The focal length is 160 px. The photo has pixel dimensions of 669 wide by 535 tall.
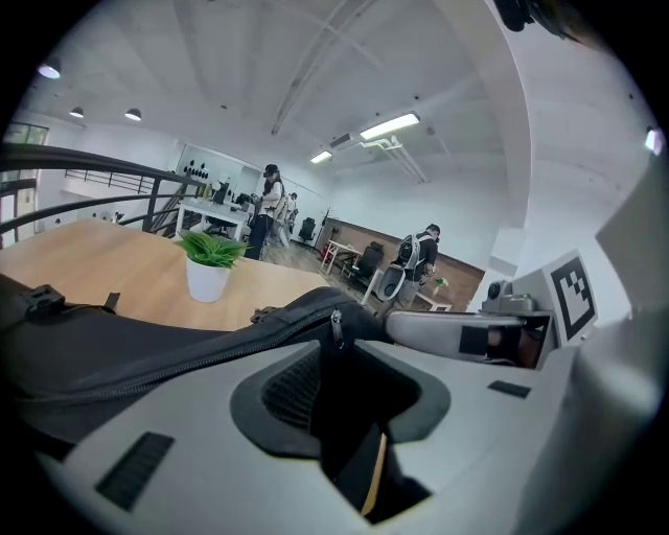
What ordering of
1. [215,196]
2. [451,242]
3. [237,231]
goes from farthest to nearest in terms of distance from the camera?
[451,242] → [215,196] → [237,231]

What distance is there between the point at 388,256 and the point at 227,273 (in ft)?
10.88

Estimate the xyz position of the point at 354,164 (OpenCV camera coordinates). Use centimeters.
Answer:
(59.3, -299.1, 419.3)

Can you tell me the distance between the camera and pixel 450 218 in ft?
7.75

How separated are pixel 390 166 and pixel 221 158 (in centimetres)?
546.1

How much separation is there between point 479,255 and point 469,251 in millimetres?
163

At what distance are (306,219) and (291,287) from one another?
5.04 metres

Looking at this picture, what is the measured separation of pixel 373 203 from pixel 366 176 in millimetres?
1099

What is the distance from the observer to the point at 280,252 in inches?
152.47

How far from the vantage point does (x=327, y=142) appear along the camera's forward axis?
3866mm

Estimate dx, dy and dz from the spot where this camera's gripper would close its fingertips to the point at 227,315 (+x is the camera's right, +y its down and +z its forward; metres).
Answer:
(-0.243, 0.056, 0.188)

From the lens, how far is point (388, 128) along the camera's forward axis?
1912mm

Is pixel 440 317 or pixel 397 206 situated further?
pixel 397 206

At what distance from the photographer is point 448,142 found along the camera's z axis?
1820 mm

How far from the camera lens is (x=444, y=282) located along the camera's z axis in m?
2.21

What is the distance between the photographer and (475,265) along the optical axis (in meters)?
1.95

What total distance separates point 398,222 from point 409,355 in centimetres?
353.3

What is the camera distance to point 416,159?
2.81 metres

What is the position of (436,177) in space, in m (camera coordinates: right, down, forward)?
(2.059, -1.794, 2.633)

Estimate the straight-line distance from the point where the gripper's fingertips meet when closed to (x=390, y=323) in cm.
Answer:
3.7

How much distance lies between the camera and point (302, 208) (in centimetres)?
521.5

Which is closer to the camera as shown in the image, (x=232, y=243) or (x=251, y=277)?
(x=232, y=243)

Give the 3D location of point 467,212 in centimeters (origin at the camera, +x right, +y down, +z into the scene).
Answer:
(223.4, -88.8, 212.0)

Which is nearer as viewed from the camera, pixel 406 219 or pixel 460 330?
pixel 460 330

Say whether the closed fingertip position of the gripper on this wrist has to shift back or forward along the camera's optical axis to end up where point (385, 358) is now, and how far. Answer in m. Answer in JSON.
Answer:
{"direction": "back", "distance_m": 0.033}

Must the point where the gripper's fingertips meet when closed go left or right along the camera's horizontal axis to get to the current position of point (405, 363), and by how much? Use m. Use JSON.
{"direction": "right", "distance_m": 0.028}

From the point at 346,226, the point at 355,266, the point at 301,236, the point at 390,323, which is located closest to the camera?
the point at 390,323
